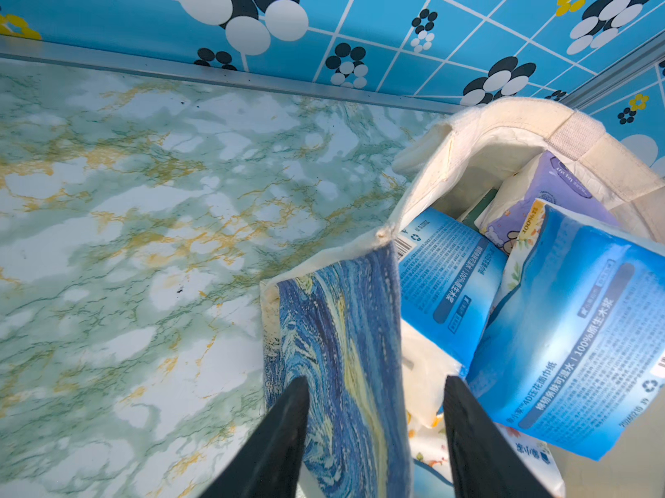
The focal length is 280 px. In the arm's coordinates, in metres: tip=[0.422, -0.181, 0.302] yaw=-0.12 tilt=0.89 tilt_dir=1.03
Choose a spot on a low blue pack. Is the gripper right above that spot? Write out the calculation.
Low blue pack: at (442, 281)
Spot straight below the gripper: (266, 350)
Gap right in the picture ≈ 0.078 m
Gap up in the picture ≈ 0.048 m
Picture right, in the arm's axes = (cos(yaw), sin(yaw)) = (cos(-0.12), sin(-0.12)) = (0.993, -0.120)
Picture up, in the arm's axes = (-sin(yaw), cos(yaw)) = (0.120, 0.993)
Move = gap right · picture right + gap up · picture up = 0.078 · (0.993, -0.120) + 0.048 · (0.120, 0.993) = (0.083, 0.038) m
Goal = tip + move = (0.422, -0.181) + (0.083, 0.038) = (0.505, -0.143) m
Distance to move = √(0.083² + 0.038²) = 0.091 m
Lined up (within 0.02 m)? 0.091 ≥ 0.02, so no
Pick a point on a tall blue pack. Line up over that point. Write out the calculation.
Tall blue pack: at (597, 328)
Spot straight below the gripper: (266, 350)
Gap right in the picture ≈ 0.137 m
Gap up in the picture ≈ 0.019 m
Picture right, in the arm's axes = (cos(yaw), sin(yaw)) = (cos(-0.12), sin(-0.12)) = (0.993, -0.120)
Picture up, in the arm's axes = (-sin(yaw), cos(yaw)) = (0.120, 0.993)
Move = gap right · picture right + gap up · picture up = 0.137 · (0.993, -0.120) + 0.019 · (0.120, 0.993) = (0.138, 0.002) m
Goal = tip + move = (0.422, -0.181) + (0.138, 0.002) = (0.560, -0.179) m
Distance to move = √(0.138² + 0.002²) = 0.138 m
Lined up before moving (within 0.02 m)? 0.138 ≥ 0.02, so no
